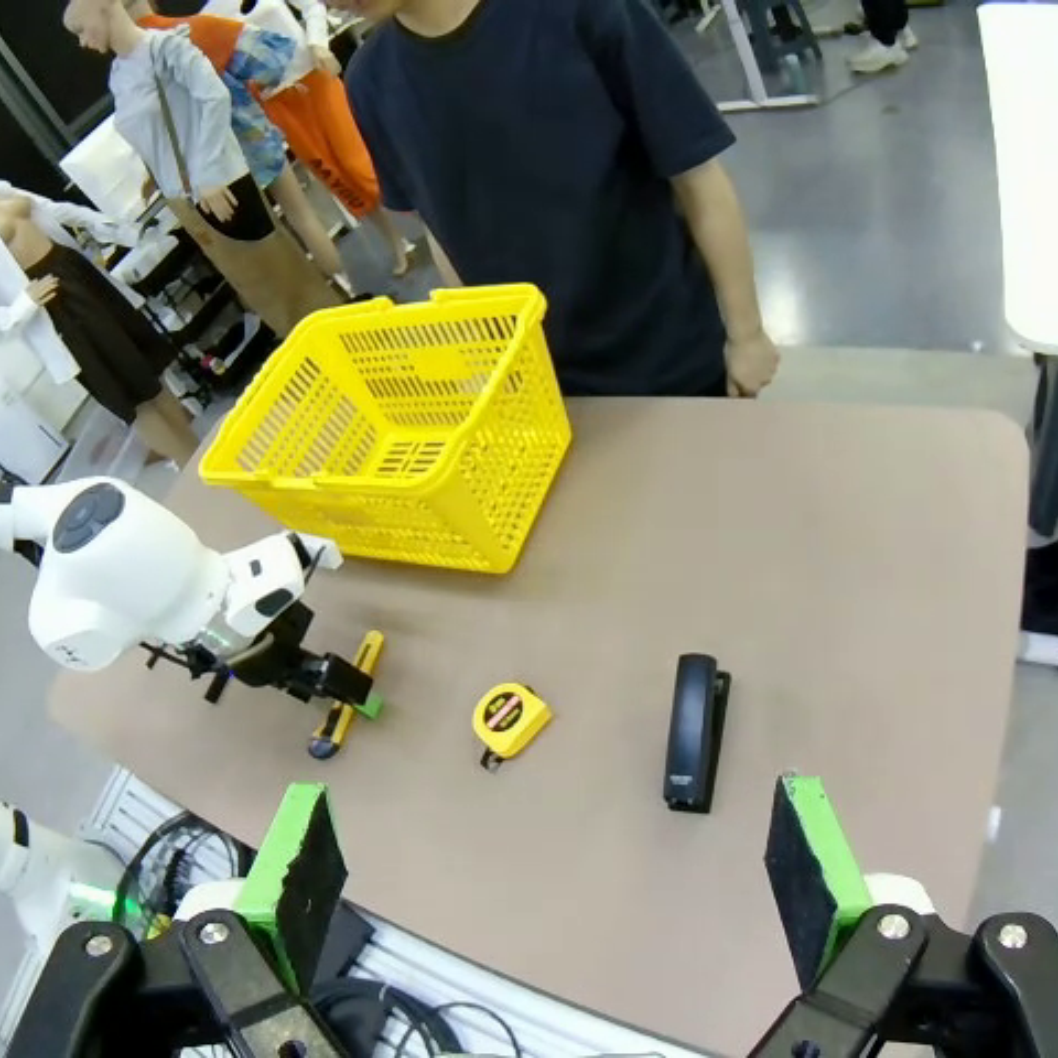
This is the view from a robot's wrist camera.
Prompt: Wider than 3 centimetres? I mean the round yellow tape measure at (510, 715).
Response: yes

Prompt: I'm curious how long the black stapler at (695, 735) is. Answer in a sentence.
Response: The maximum extent of the black stapler at (695, 735) is roughly 12.0 centimetres.

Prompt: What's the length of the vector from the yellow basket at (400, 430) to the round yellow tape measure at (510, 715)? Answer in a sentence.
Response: The 3D distance between the yellow basket at (400, 430) and the round yellow tape measure at (510, 715) comes to 46.3 centimetres.

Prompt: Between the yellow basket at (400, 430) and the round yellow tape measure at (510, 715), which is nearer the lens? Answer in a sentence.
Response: Between the round yellow tape measure at (510, 715) and the yellow basket at (400, 430), the one that comes first in depth is the round yellow tape measure.

